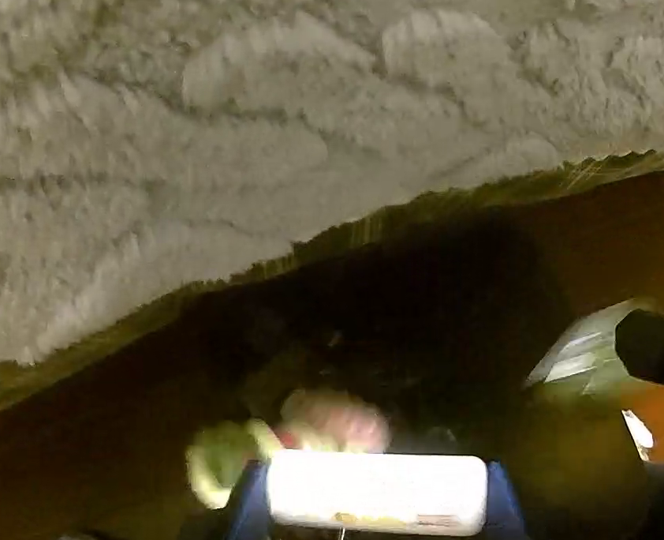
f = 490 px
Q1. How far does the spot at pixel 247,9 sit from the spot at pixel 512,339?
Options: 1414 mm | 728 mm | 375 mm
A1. 375 mm

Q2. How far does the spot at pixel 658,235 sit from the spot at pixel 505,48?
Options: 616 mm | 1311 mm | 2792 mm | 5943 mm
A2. 616 mm

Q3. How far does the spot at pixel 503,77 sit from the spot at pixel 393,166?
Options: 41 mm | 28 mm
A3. 28 mm

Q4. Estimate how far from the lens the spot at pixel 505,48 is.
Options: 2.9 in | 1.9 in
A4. 2.9 in

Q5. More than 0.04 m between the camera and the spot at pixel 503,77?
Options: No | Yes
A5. Yes

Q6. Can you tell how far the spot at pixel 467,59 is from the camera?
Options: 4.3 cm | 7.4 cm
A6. 7.4 cm

